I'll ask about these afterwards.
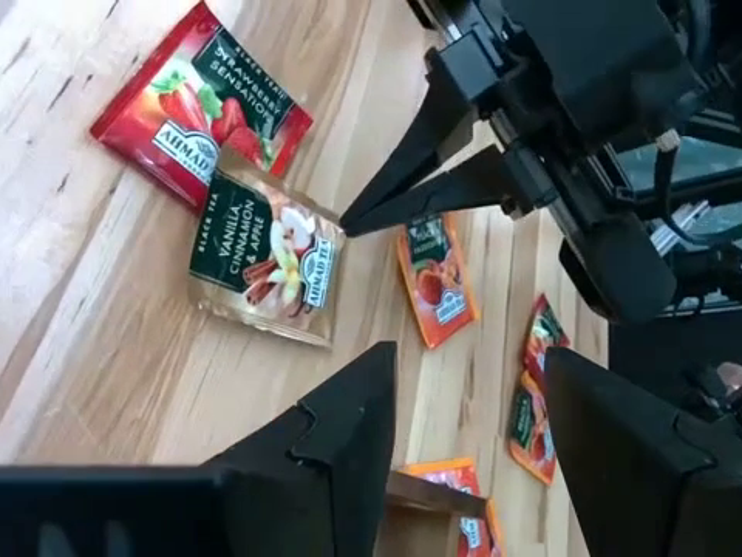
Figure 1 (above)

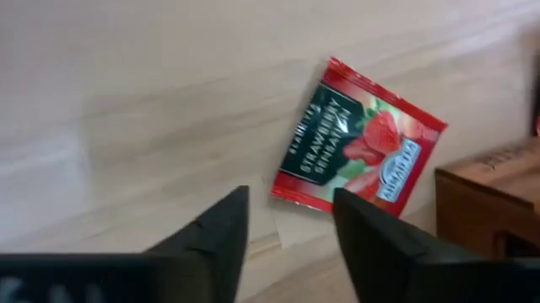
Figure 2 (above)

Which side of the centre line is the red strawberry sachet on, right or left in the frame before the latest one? left
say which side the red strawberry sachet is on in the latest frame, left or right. right
